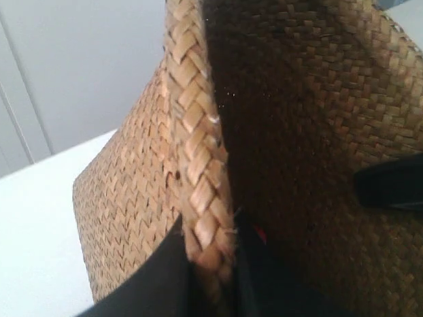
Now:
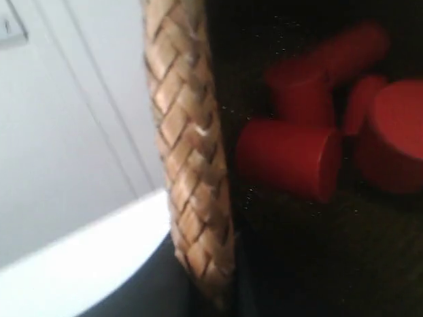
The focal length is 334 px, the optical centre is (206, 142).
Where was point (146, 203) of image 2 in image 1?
[38, 176]
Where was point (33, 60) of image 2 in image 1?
out of view
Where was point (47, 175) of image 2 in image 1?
out of view
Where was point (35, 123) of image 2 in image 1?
out of view
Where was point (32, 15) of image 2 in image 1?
out of view
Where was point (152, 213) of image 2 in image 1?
[45, 186]
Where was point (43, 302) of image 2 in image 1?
out of view
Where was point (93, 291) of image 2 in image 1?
out of view
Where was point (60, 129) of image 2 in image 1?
out of view
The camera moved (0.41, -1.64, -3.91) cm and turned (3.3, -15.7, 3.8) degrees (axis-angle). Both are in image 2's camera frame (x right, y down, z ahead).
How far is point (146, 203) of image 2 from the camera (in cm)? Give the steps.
Same point in image 1: (38, 176)
Lens distortion: small
Corrected for the turn = (38, 176) rotated by (-3.3, 15.7, -3.8) degrees = (143, 199)
Shift in y = 199 − 203 = -4 px, too small to triangulate
Depth by eye ≈ 71.0 cm
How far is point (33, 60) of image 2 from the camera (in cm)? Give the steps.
Same point in image 1: out of view, so can't triangulate
Depth by eye ≈ 64.4 cm
